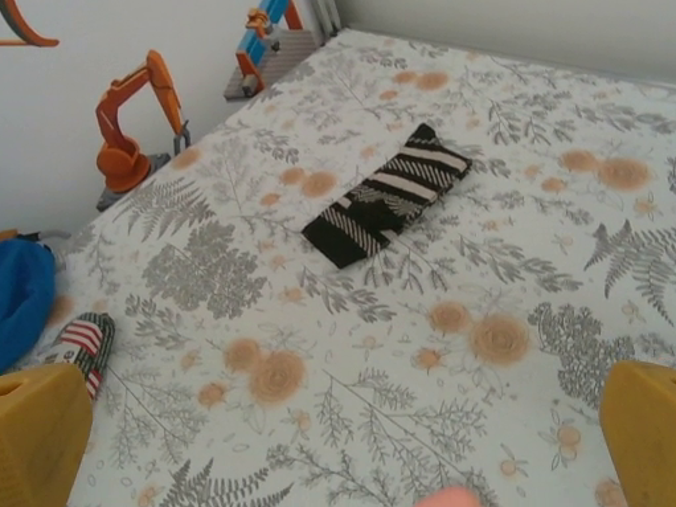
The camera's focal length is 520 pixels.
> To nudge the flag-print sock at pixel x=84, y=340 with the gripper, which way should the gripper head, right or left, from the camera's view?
Left.
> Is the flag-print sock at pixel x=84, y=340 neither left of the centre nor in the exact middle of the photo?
No.
